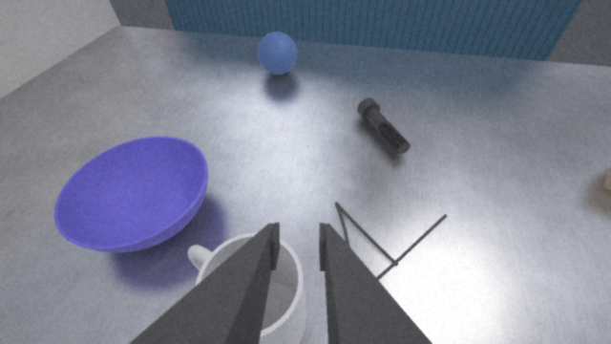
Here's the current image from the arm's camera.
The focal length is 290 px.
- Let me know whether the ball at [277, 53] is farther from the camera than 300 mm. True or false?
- true
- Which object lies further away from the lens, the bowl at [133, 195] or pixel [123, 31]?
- Looks like pixel [123, 31].
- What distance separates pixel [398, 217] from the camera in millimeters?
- Around 335 mm.
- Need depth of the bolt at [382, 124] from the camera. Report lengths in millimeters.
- That's 410 mm.
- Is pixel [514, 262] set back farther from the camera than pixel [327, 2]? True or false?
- false
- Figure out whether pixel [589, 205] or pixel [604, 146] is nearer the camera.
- Looks like pixel [589, 205].
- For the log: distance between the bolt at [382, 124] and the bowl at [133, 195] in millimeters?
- ~336 mm
